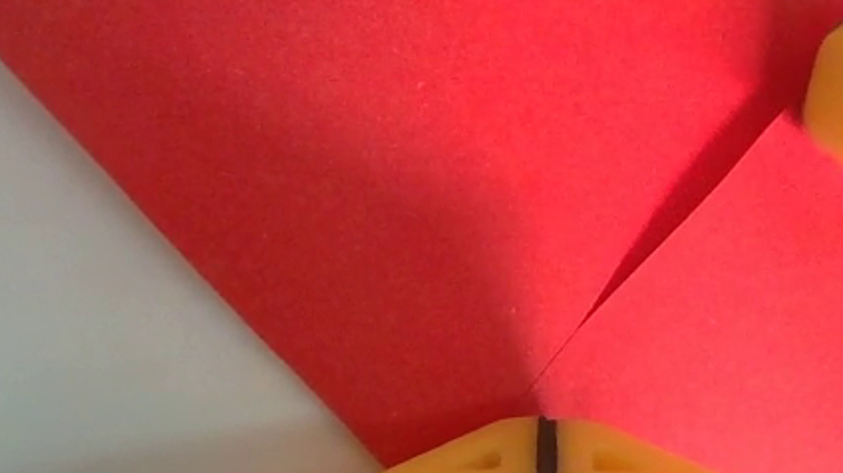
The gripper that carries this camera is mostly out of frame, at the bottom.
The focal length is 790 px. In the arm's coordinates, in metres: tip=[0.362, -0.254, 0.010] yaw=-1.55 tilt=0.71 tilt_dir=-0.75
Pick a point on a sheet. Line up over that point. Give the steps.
Sheet: at (400, 50)
Where the gripper would land: (534, 452)
Offset right in the image ≈ -0.017 m
Offset up in the image ≈ 0.047 m
Image right, in the arm's axes = (cos(yaw), sin(yaw)) = (cos(-1.55), sin(-1.55)) = (0.021, -1.000)
Image up, in the arm's axes = (-sin(yaw), cos(yaw)) = (1.000, 0.021)
Move = offset right × image right + offset up × image up = -0.017 × (0.021, -1.000) + 0.047 × (1.000, 0.021) = (0.047, 0.018) m
New position = tip + move = (0.362, -0.254) + (0.047, 0.018) = (0.409, -0.236) m
Length of the move = √(0.047² + 0.018²) = 0.050 m
Lined up to begin with (within 0.02 m)? 0.050 ≥ 0.02, so no
